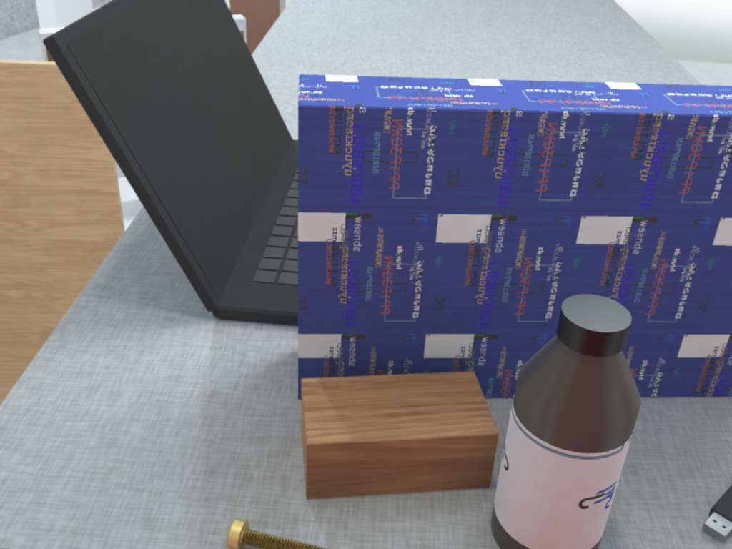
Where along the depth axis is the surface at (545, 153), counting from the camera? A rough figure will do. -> Around 41 centimetres.
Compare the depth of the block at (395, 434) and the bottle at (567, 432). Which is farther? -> The block.
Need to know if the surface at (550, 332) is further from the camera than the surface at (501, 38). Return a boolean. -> False
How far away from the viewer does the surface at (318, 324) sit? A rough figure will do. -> Around 46 centimetres.
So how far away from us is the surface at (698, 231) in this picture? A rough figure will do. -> Around 44 centimetres.
